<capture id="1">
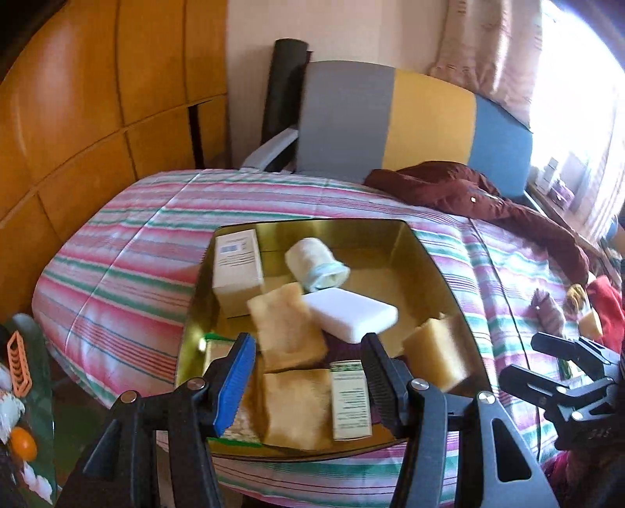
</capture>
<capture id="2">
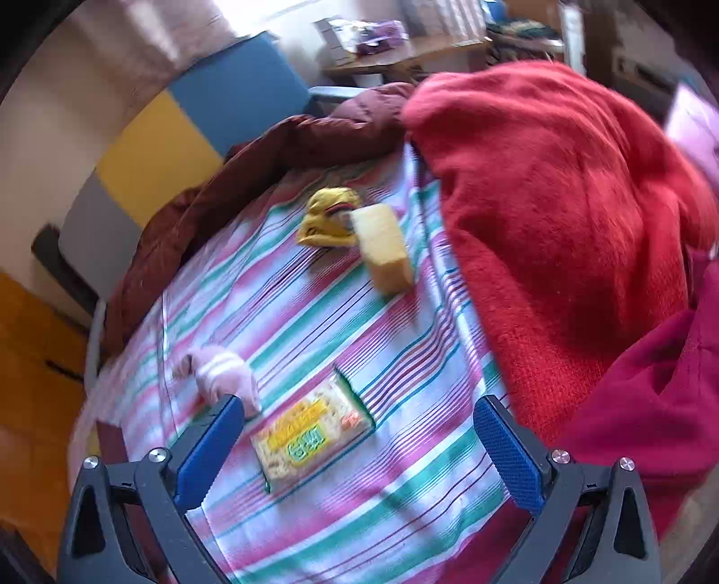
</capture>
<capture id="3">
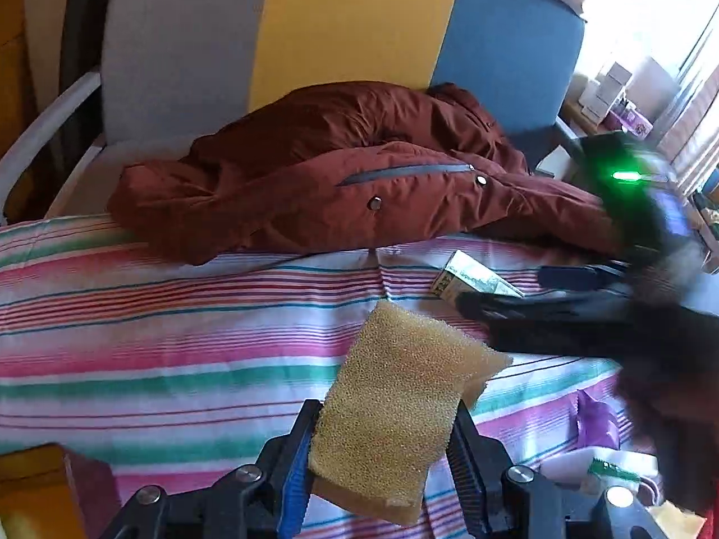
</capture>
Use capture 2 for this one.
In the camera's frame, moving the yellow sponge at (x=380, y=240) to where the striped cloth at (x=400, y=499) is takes 1.2 cm to the right, 18.2 cm down and 4.5 cm back.
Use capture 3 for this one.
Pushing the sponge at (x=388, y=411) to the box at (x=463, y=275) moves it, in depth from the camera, farther
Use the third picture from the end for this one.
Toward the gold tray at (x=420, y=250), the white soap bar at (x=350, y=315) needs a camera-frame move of 11.2 cm to the right, 6.5 cm up and 8.8 cm forward.
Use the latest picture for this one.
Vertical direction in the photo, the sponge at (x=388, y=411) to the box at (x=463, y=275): up.
